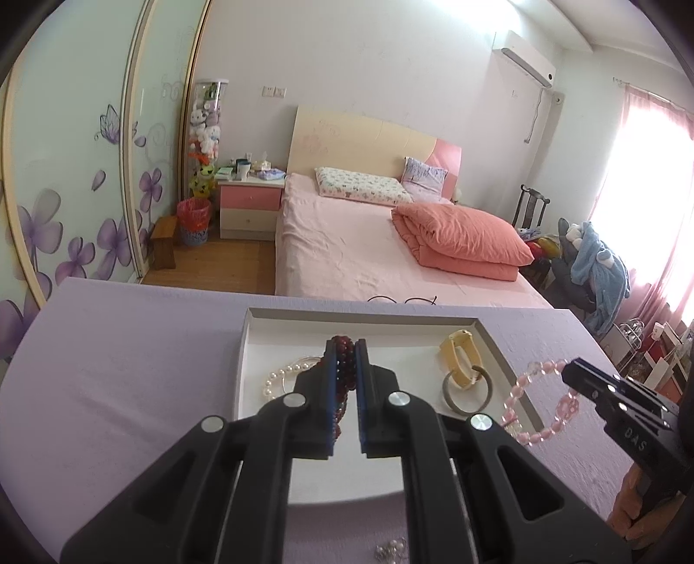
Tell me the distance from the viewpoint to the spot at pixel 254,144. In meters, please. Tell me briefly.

About 1.77 meters.

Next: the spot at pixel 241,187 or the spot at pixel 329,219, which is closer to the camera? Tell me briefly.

It looks like the spot at pixel 329,219 is nearer.

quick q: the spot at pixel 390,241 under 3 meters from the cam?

Yep

